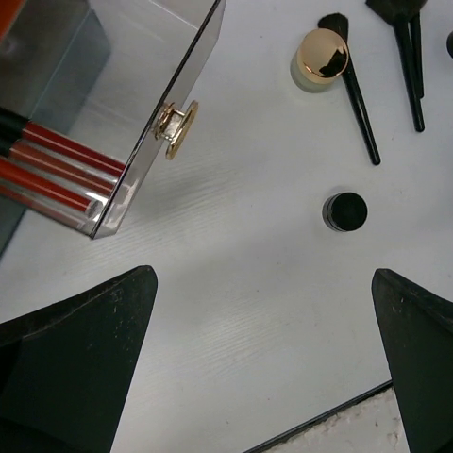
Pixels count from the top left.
If a crop box centered on the gold-lidded jar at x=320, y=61 were slid until it was centered on the gold knob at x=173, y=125, would it slide right or left? Return JSON. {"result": "left"}
A rangefinder aimed at the gold-lidded jar accidentally measured the gold knob instead. Is the resulting reading for the gold-lidded jar too high or too low? Return JSON. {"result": "too low"}
Would pushing the gold knob to the left, as seen from the camera, move it toward the gold-lidded jar? Return JSON. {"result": "no"}
If a depth image from this camera shows near things brighter, would the gold-lidded jar appear darker than the gold knob? Return JSON. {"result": "yes"}
